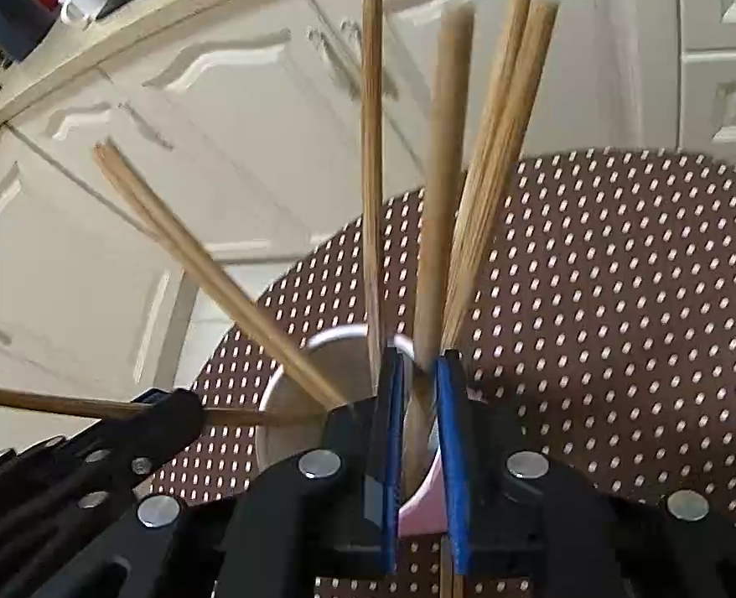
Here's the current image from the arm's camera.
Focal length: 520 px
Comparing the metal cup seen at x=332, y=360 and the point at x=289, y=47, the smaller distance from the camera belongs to the metal cup seen at x=332, y=360.
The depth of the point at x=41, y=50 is eight hundred twelve millimetres.
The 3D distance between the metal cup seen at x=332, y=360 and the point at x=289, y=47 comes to five hundred twenty-nine millimetres.
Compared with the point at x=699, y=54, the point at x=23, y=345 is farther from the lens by four hundred seventy-four millimetres.
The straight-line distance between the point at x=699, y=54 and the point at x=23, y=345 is one thousand two hundred ninety-one millimetres.
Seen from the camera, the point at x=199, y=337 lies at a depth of one thousand three hundred seventy-six millimetres.
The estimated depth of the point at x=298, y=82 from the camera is six hundred sixty-two millimetres.
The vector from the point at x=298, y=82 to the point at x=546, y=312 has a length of five hundred twenty-nine millimetres.
